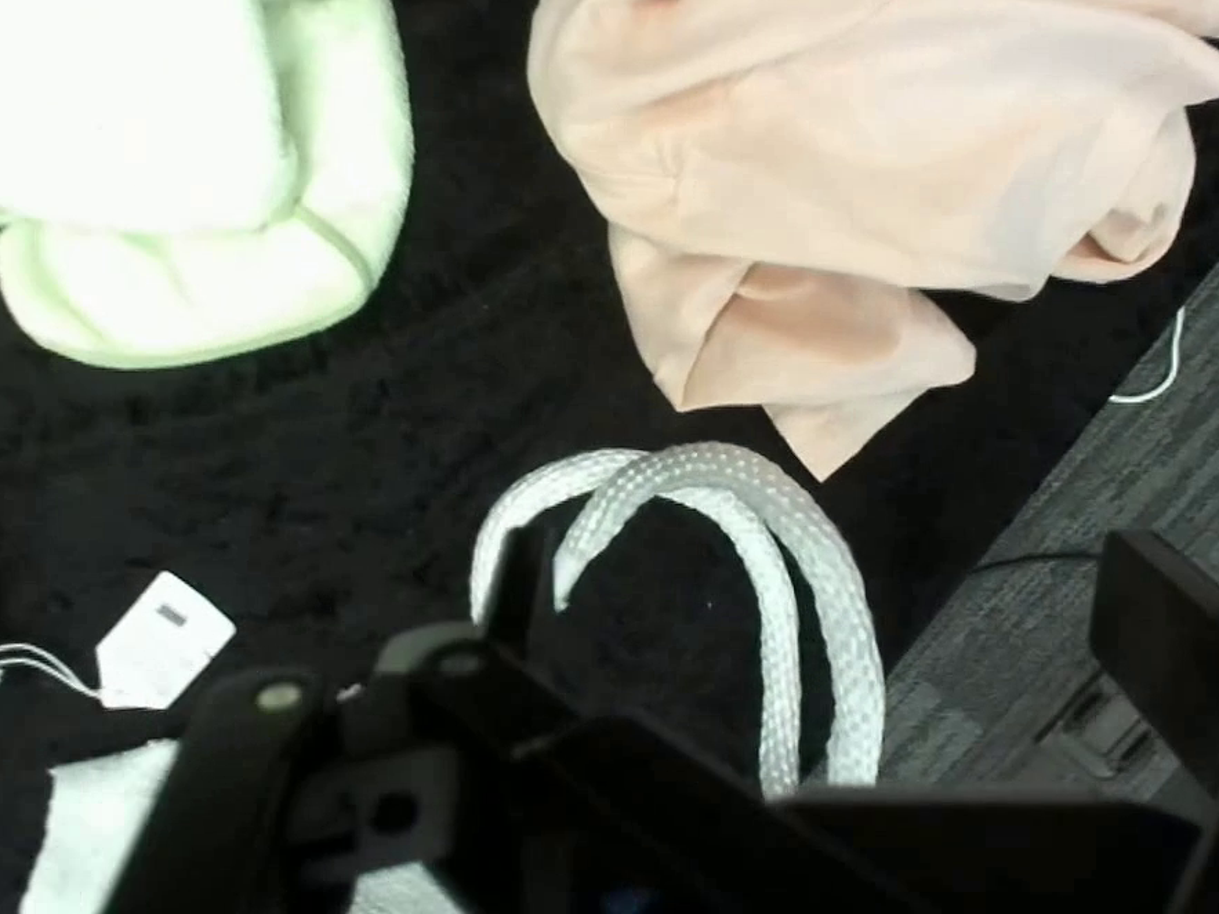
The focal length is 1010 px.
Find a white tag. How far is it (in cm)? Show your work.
Pixel: (169, 635)
Opposite edges: (119, 620), (191, 683)
Size in pixels = sqrt((191 - 119)^2 + (683 - 620)^2) = 96 px
Actual size: about 3.4 cm
Distance from the camera = focal length * actual size / size in pixels = 1010 * 3.4 / 96 = 35.8 cm
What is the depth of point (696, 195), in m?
0.270
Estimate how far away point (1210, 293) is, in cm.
122.2
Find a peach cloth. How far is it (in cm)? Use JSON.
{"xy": [862, 104], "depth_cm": 26.4}
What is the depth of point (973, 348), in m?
0.347
